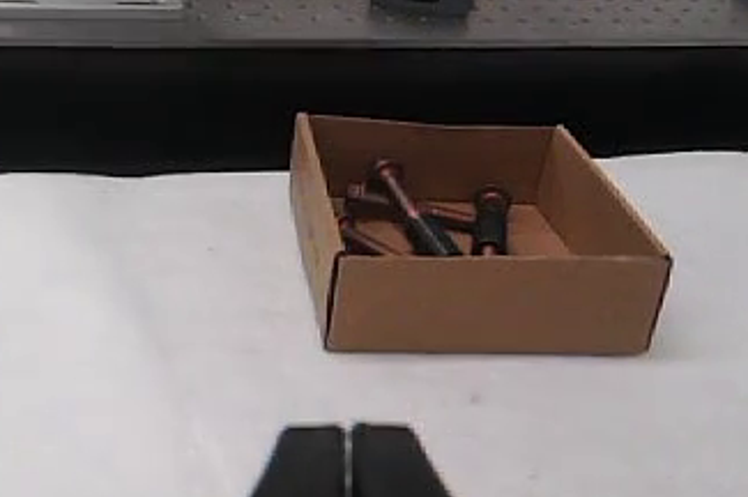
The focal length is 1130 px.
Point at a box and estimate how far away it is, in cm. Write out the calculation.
Pixel: (484, 300)
Edges: (298, 231), (668, 251)
Size in pixels = √((668 - 298)² + (251 - 231)²) = 371 px
True size ≈ 16.8 cm
Depth = focal length · true size / size in pixels = 1130 · 16.8 / 371 = 51.2 cm
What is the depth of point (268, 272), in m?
0.54
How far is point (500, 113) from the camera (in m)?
0.74
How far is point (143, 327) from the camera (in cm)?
48.5
